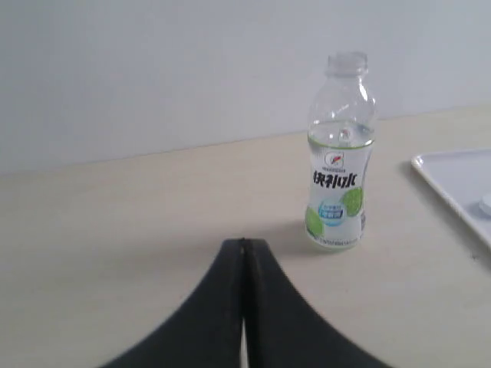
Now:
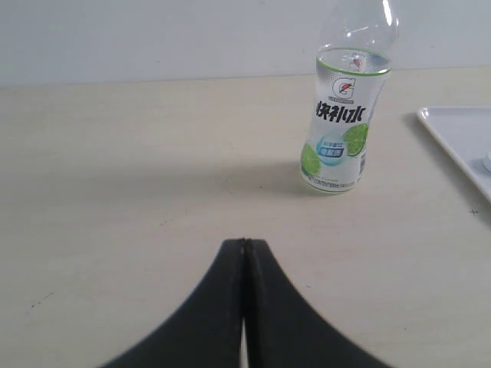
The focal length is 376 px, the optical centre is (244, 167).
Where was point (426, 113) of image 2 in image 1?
[420, 161]
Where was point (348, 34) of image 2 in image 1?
[332, 115]
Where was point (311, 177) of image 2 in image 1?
[316, 237]
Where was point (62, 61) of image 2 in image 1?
[82, 144]
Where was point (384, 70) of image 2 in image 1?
[369, 142]
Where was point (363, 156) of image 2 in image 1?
[362, 214]
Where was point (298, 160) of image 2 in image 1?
[303, 221]
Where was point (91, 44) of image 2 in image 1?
[107, 126]
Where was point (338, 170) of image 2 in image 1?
[340, 229]
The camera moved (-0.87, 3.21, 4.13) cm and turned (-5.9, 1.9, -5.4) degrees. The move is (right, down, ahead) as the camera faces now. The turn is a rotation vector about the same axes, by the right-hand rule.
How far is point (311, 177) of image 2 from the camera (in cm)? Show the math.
Same point in image 1: (316, 237)
Lens distortion: small
Without the rotation = (316, 237) rotated by (5.9, -1.9, 5.4) degrees = (297, 203)
Disparity in y = 203 - 177 = 26 px
Pixels from centre = 203 - 167 = 36 px
Depth = (focal length × move down - pixels from centre × move ahead) / disparity = (376 × 3.21 - 36 × 4.13) / 26 = (1206.96 - 148.68) / 26 = 1058.28 / 26 = 40.7 cm
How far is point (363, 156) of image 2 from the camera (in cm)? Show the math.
Same point in image 1: (362, 214)
Lens distortion: small
Without the rotation = (362, 214) rotated by (5.9, -1.9, 5.4) degrees = (344, 185)
Disparity in y = 185 - 156 = 29 px
Pixels from centre = 185 - 167 = 18 px
Depth = (focal length × move down - pixels from centre × move ahead) / disparity = (376 × 3.21 - 18 × 4.13) / 29 = (1206.96 - 74.34) / 29 = 1132.62 / 29 = 39.1 cm
